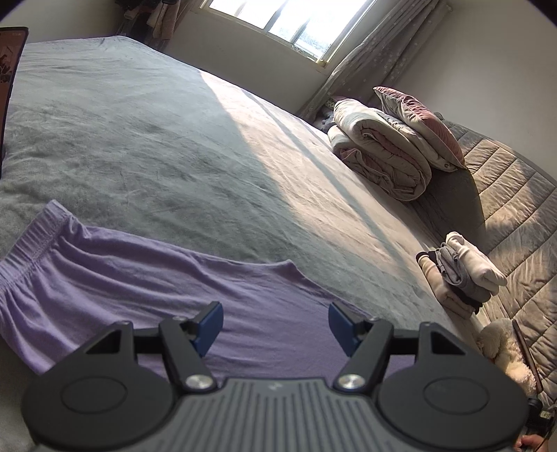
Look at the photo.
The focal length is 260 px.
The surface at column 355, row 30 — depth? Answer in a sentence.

The camera sees the surface at column 355, row 30 at a depth of 177 cm.

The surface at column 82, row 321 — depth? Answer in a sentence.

The camera sees the surface at column 82, row 321 at a depth of 13 cm.

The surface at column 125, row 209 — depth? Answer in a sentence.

The camera sees the surface at column 125, row 209 at a depth of 23 cm.

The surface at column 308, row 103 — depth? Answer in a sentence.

The camera sees the surface at column 308, row 103 at a depth of 221 cm.

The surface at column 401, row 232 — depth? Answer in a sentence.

The camera sees the surface at column 401, row 232 at a depth of 75 cm.

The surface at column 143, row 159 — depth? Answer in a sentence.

The camera sees the surface at column 143, row 159 at a depth of 31 cm.

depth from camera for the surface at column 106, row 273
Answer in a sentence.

The picture puts the surface at column 106, row 273 at a depth of 16 cm.

